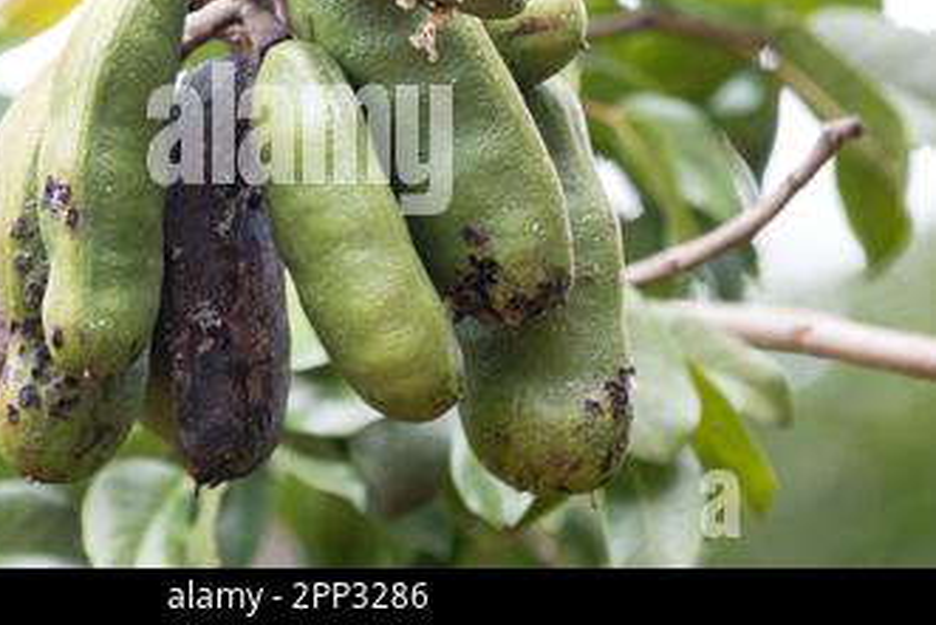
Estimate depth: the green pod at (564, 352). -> 88.0 cm
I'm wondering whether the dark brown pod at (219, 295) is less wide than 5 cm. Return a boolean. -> true
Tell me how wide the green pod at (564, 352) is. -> 4.5 cm
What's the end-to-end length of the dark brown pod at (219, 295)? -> 11.0 cm
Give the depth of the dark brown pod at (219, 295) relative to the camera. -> 88.6 cm
